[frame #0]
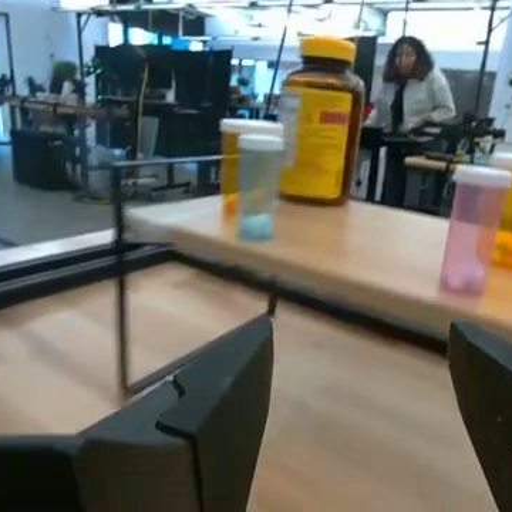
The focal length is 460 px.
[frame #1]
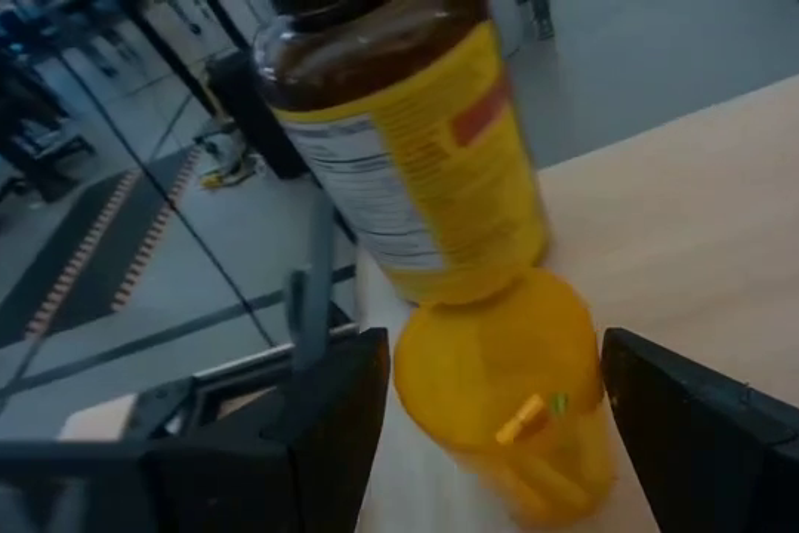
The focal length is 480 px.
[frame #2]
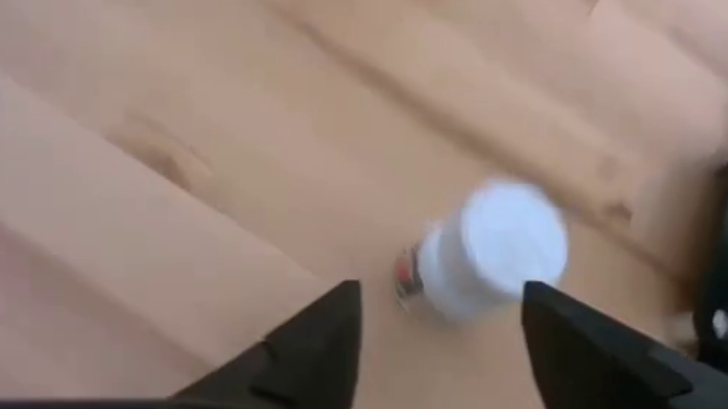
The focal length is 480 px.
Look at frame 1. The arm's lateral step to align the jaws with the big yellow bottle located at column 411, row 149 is two centimetres to the left.
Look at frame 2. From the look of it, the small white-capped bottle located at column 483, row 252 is thirteen centimetres from the camera.
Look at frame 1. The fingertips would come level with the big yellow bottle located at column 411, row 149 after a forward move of four centimetres.
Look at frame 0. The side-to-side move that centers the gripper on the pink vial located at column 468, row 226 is six centimetres to the right.
